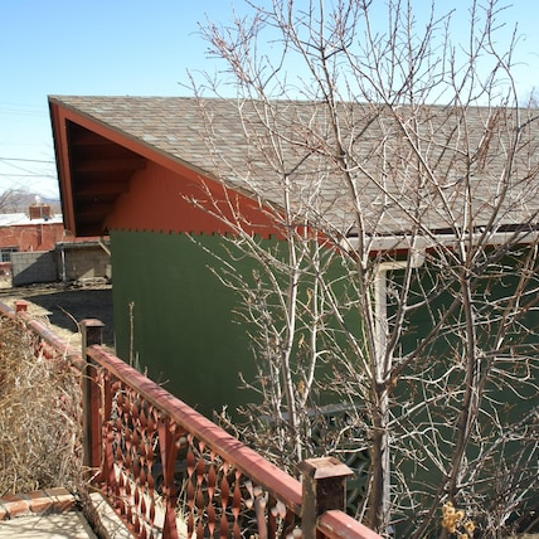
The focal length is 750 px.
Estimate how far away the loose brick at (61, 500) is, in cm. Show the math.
Opposite edges: (45, 491), (76, 505)
Physical span ~ 20.3 cm
Span in the image = sqrt((76 - 45)**2 + (505 - 491)**2) = 34 px
Depth = focal length * physical span / span in the image = 750 * 20.3 / 34 = 447.8 cm
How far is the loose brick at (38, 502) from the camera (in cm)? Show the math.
Opposite edges: (26, 504), (52, 498)
Physical span ~ 15.8 cm
Span in the image = sqrt((52 - 26)**2 + (504 - 498)**2) = 27 px
Depth = focal length * physical span / span in the image = 750 * 15.8 / 27 = 438.9 cm
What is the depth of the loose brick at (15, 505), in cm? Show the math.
Opposite edges: (1, 504), (29, 504)
Physical span ~ 16.6 cm
Span in the image = 29 - 1 = 28 px
Depth = focal length * physical span / span in the image = 750 * 16.6 / 28 = 444.6 cm
